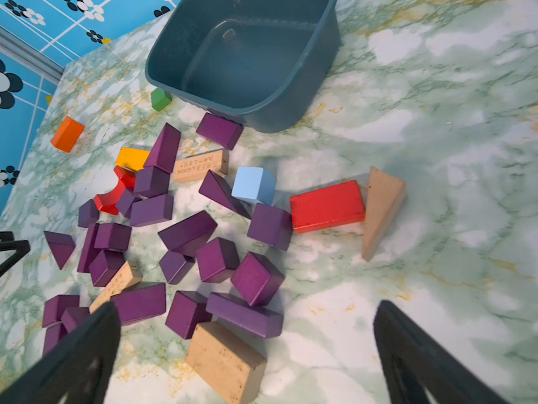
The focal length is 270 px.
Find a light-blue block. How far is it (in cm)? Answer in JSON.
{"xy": [255, 181], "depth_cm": 25.6}
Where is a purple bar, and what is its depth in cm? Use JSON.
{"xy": [260, 321], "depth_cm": 20.6}
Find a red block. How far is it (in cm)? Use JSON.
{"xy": [327, 207], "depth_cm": 22.8}
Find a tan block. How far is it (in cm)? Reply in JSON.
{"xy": [223, 359], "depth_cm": 20.9}
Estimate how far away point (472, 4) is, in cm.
24.5
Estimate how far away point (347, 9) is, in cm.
31.0
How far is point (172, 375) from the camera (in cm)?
25.5
